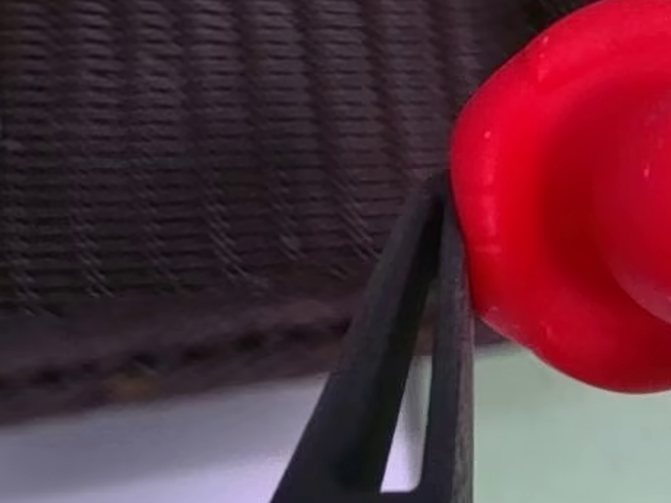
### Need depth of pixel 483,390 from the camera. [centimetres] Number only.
30.6

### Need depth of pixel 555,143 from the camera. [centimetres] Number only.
10.2

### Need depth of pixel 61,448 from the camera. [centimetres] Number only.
32.9

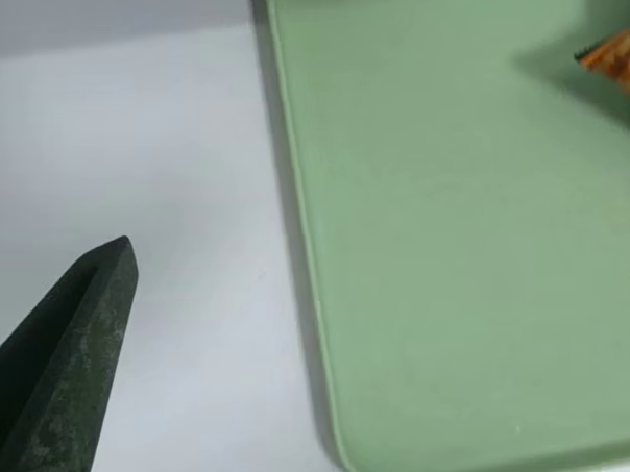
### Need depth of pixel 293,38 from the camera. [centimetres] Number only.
31.8

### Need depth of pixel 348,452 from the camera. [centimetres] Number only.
29.2

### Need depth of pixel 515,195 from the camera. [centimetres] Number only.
31.3

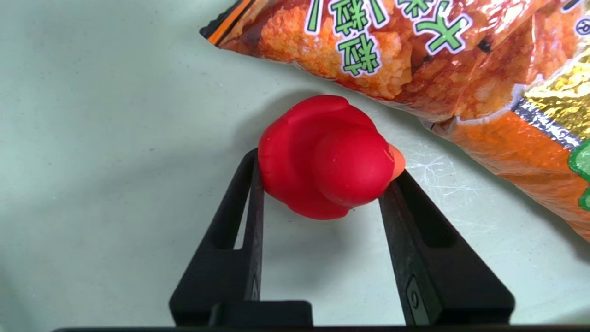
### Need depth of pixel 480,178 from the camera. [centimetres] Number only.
13.5

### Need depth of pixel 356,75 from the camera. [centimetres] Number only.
8.5

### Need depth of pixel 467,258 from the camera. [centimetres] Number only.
8.1

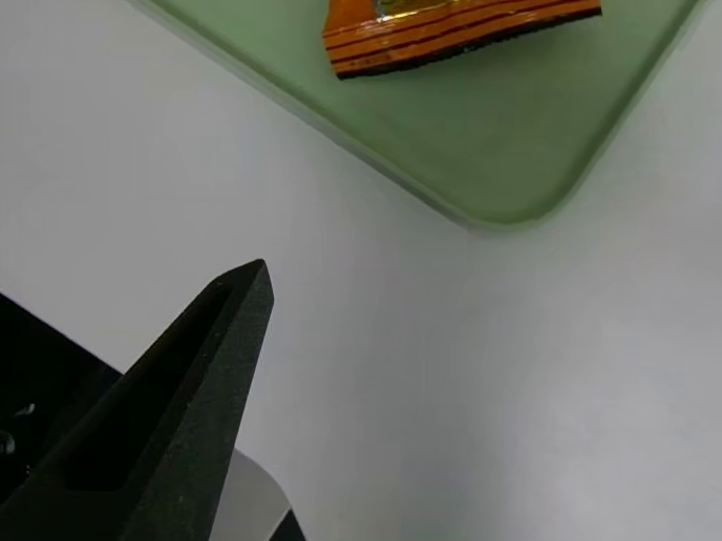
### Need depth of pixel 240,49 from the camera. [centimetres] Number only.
31.0

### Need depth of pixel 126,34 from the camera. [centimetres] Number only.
32.2

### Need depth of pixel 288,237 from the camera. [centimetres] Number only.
30.9

